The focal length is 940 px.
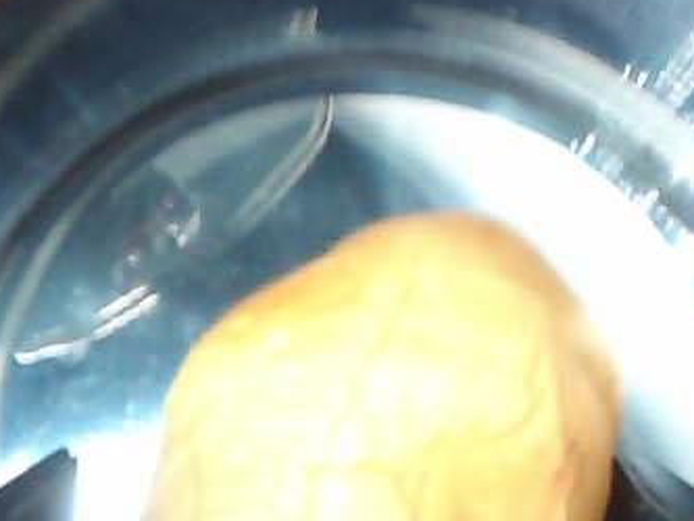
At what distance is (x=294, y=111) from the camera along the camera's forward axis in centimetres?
16.1

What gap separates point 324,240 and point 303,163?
0.047 ft

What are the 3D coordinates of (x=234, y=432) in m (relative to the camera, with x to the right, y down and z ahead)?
(-0.010, 0.016, 0.086)

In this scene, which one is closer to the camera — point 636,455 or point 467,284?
point 467,284

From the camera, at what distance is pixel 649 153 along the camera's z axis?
0.15 meters

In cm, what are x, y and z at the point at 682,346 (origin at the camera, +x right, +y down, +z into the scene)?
(5.2, 1.3, 14.6)

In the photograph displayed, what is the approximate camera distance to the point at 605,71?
5.66 inches

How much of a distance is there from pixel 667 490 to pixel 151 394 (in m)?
0.08

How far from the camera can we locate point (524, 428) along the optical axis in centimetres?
8.6

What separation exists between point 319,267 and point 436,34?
2.62 inches

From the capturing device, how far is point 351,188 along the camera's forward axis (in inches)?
6.15

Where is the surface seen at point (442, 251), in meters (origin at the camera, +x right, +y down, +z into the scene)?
(0.010, -0.001, 0.093)

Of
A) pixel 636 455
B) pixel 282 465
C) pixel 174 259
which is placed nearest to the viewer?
pixel 282 465

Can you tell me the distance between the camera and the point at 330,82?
0.16 meters

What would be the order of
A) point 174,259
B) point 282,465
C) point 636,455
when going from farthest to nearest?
point 174,259 → point 636,455 → point 282,465

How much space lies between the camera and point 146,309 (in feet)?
0.52

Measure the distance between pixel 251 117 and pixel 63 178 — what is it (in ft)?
0.11

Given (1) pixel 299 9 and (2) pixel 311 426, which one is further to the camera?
(1) pixel 299 9

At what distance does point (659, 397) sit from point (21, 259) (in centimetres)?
10.6

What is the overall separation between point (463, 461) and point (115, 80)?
98 mm

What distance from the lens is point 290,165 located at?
0.16 meters

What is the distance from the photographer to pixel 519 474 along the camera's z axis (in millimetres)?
85

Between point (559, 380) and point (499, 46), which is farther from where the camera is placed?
point (499, 46)
